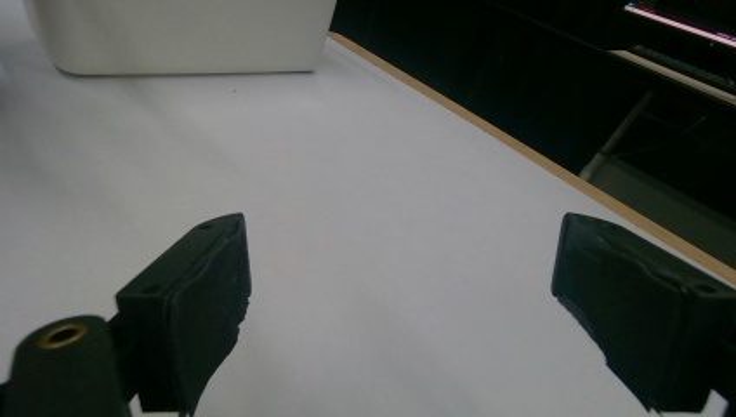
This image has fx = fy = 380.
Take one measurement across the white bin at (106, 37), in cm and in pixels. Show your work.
True size ≈ 25.8 cm
Edges: (39, 37), (325, 37)
Apparent size = 325 − 39 = 286 px
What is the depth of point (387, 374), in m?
0.184
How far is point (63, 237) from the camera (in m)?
0.189
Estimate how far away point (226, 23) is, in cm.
35.0
